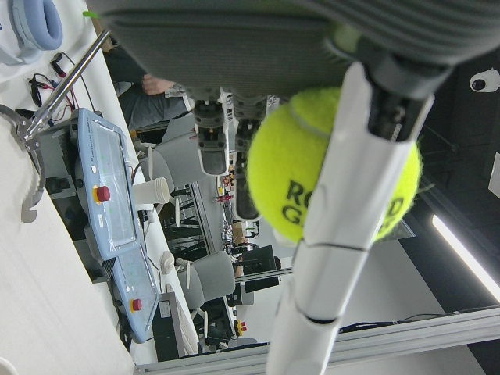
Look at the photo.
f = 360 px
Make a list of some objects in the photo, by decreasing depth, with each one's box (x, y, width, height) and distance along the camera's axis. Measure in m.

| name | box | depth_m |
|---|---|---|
| white paper cup | [133, 177, 37, 28] | 1.076 |
| blue headphones | [0, 0, 62, 65] | 0.563 |
| metal clamp | [0, 30, 109, 193] | 0.509 |

